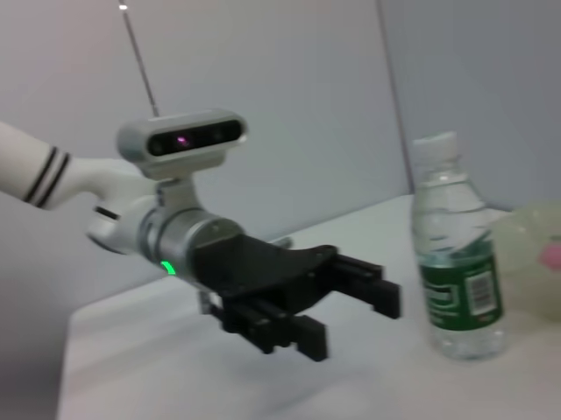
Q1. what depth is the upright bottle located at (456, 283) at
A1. 40.5cm

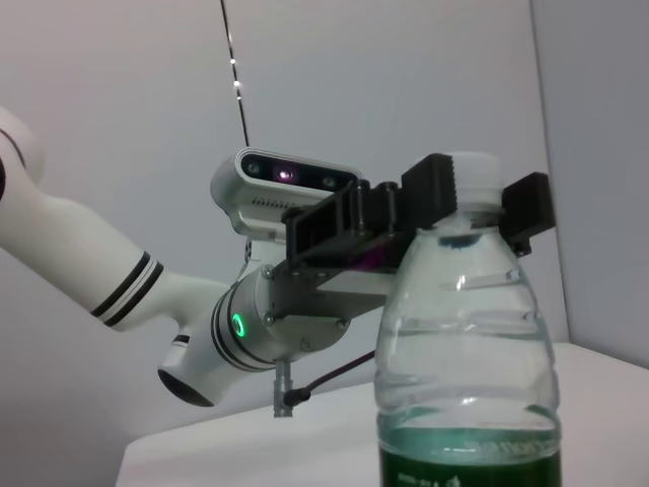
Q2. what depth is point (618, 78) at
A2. 67.0cm

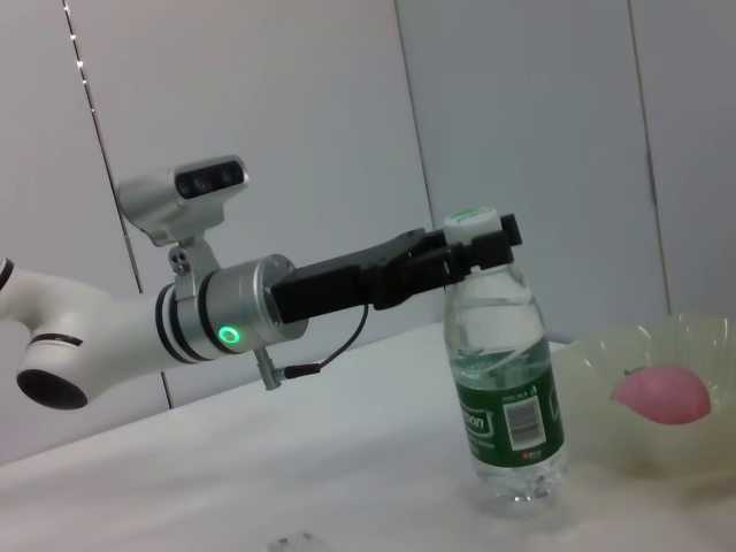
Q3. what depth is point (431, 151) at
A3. 91.6cm

